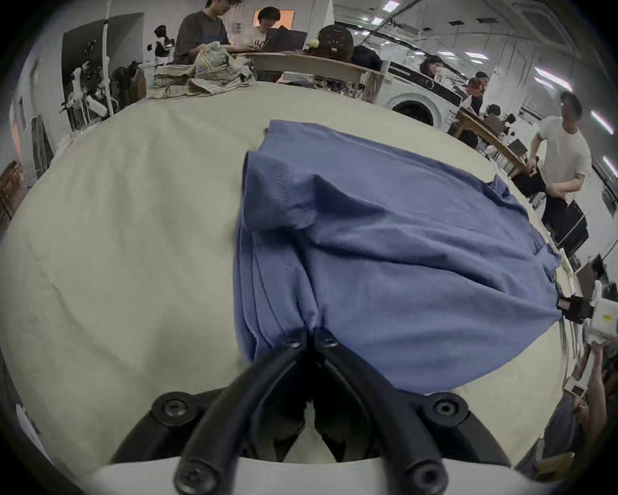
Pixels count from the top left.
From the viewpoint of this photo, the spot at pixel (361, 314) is 13.4 cm away.
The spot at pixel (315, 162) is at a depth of 19.3 cm.
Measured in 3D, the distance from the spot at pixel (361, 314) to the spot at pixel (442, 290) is 8.7 cm.
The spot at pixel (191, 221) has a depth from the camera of 12.7 cm.
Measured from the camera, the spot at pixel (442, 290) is 14.8 cm away.
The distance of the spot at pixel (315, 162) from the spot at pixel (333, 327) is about 16.2 cm.
